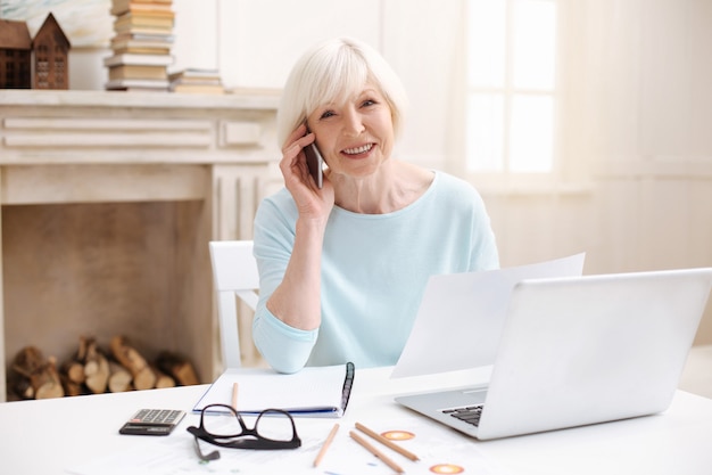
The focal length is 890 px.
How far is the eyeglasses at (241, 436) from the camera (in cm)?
115.9
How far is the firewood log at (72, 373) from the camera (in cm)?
320.9
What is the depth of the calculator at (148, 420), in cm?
120.2
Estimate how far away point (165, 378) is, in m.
3.25
